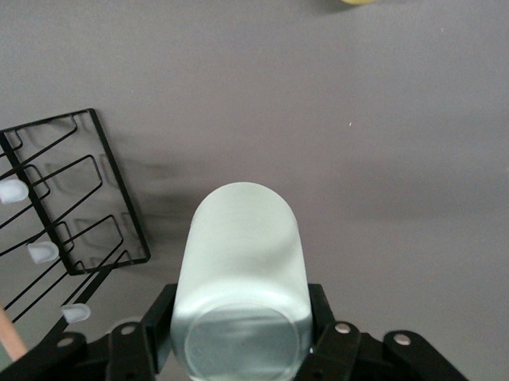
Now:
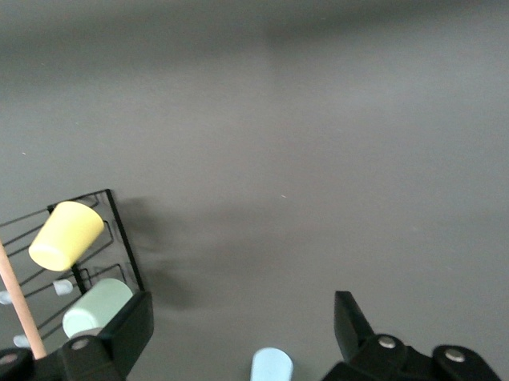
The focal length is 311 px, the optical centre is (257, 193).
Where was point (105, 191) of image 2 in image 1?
[88, 112]
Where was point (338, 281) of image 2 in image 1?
[403, 231]
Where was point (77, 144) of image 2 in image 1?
[35, 33]
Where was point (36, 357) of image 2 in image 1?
[10, 352]
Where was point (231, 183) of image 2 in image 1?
[278, 102]
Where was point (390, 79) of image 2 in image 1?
out of view
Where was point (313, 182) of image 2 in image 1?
[393, 103]
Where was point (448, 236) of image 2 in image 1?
out of view
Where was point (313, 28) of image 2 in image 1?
out of view
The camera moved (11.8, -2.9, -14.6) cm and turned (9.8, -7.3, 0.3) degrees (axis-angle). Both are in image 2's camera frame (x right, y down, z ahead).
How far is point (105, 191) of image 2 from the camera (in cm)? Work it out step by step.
In image 1: (88, 112)
Lens distortion: small
Without the rotation = (88, 112) rotated by (-9.8, 7.3, -0.3) degrees = (140, 171)
Parallax in x = 140 - 105 = 35 px
Pixels from centre = 140 - 257 = -117 px
Depth = (focal length * move right - pixels from centre * move ahead) / parallax = (311 * 11.8 - (-117) * (-14.6)) / 35 = (3669.8 - 1708.2) / 35 = 1961.6 / 35 = 56.0 cm
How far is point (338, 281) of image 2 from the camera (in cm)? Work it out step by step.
In image 1: (403, 231)
Lens distortion: small
Without the rotation = (403, 231) rotated by (-9.8, 7.3, -0.3) degrees = (462, 291)
Parallax in x = 462 - 338 = 124 px
Pixels from centre = 462 - 257 = 205 px
Depth = (focal length * move right - pixels from centre * move ahead) / parallax = (311 * 11.8 - 205 * (-14.6)) / 124 = (3669.8 - (-2993)) / 124 = 6662.8 / 124 = 53.7 cm
